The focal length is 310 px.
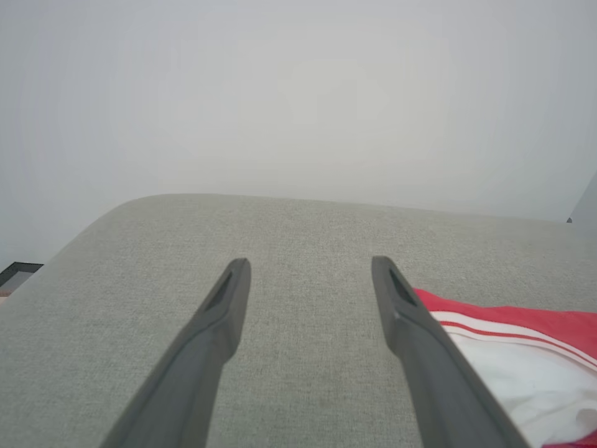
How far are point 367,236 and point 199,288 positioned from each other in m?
0.198

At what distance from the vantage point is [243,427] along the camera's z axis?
196mm

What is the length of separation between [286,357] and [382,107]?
0.487m

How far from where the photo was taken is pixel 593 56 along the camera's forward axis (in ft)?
1.533

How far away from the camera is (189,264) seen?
328 millimetres

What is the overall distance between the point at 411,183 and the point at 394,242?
329 mm

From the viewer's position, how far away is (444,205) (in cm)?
65.4

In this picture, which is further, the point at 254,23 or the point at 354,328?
the point at 254,23

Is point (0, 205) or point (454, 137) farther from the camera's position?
point (0, 205)

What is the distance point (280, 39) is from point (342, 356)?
1.653ft

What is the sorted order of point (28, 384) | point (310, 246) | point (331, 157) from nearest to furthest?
point (28, 384) → point (310, 246) → point (331, 157)

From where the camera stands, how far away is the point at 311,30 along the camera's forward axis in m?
0.495

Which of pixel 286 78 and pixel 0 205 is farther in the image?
pixel 0 205

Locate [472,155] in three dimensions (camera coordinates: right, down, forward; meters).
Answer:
(0.356, -0.141, 0.591)

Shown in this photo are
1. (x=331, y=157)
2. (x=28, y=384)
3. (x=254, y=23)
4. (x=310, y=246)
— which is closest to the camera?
(x=28, y=384)

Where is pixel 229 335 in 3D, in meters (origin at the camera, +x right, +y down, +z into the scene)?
(-0.017, 0.028, 0.080)

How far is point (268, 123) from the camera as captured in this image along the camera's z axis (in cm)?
59.4

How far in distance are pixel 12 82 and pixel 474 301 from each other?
85.2 cm

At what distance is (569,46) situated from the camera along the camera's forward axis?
0.464 m

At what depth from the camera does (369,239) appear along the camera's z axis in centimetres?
36.0

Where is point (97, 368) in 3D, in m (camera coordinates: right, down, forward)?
(-0.149, 0.107, 0.232)

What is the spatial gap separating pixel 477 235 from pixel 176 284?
1.166 feet

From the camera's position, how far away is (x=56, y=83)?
57.6cm
